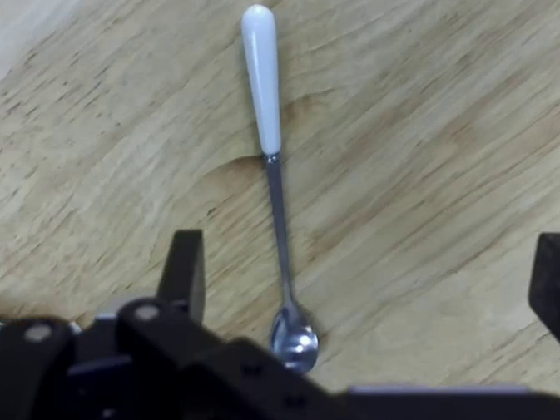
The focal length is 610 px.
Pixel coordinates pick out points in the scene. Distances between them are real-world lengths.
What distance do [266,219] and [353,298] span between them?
0.199ft

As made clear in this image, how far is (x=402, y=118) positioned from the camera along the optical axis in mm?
266

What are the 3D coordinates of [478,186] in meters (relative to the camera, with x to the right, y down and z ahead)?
(0.090, -0.011, 0.282)

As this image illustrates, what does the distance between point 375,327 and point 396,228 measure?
5.6 cm

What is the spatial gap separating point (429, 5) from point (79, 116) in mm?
152

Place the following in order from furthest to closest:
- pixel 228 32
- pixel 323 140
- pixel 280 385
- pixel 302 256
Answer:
pixel 302 256
pixel 323 140
pixel 228 32
pixel 280 385

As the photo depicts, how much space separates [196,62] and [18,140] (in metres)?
0.084

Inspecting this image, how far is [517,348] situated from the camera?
1.058 ft

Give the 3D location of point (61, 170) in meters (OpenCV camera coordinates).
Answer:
(-0.096, -0.017, 0.265)

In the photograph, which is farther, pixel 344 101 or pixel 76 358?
pixel 344 101

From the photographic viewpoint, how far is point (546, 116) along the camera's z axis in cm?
27.0

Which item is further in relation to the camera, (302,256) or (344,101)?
(302,256)

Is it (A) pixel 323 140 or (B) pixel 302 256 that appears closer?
(A) pixel 323 140

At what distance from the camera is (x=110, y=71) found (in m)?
0.248

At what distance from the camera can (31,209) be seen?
0.271 meters

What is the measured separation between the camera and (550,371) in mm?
330

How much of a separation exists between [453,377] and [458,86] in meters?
0.156

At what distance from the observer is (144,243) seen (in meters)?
0.282

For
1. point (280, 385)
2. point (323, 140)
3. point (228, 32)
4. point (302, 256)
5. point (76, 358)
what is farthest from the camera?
point (302, 256)

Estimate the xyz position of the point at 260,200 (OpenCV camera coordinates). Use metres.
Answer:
(-0.009, -0.005, 0.277)

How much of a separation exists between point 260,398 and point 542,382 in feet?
0.955

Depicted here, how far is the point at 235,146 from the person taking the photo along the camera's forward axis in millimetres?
265

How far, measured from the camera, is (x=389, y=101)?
0.262 metres
